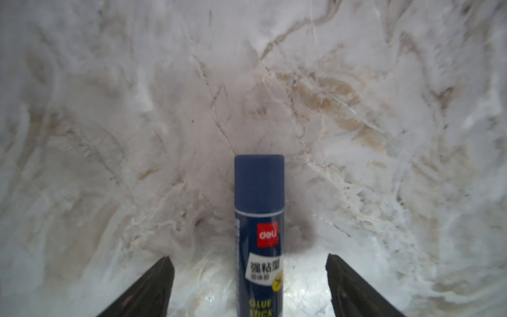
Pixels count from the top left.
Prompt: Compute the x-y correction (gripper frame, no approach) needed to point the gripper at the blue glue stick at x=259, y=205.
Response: Right: 0.2 in and up: 1.4 in.

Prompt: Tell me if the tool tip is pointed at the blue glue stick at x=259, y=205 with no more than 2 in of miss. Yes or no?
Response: Yes.

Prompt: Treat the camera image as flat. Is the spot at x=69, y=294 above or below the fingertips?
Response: Below.

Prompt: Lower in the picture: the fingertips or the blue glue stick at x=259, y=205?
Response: The fingertips.

